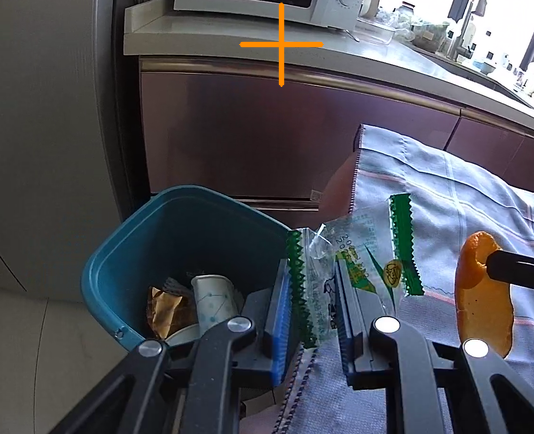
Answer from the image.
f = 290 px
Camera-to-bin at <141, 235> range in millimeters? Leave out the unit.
325
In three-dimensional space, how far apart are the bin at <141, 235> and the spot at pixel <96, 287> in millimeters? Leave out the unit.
92
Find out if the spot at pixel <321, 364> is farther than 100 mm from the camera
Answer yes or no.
yes
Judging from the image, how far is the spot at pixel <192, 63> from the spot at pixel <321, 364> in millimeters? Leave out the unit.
491
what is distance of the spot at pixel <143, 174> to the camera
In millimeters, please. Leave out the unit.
651
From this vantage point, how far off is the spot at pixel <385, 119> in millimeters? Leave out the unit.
570
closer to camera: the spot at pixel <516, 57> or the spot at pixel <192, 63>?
spot at pixel <192, 63>
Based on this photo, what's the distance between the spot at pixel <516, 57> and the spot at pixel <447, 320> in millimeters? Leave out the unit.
1862
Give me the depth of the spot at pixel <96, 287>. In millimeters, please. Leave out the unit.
248
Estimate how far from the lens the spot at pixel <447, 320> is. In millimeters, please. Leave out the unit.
199
